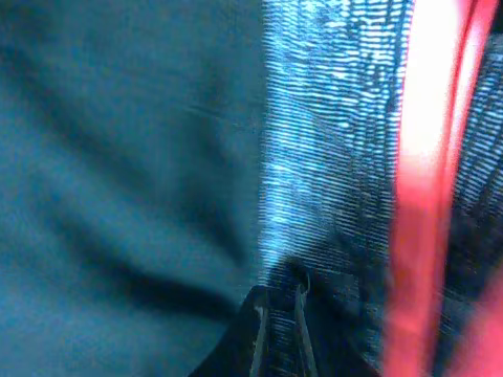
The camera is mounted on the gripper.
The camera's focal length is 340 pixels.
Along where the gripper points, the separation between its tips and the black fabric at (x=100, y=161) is 4.8 centimetres.
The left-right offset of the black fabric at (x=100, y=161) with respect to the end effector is 6.8 centimetres to the left.
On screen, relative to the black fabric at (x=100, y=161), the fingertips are lower.
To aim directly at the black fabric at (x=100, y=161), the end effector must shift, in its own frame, up.
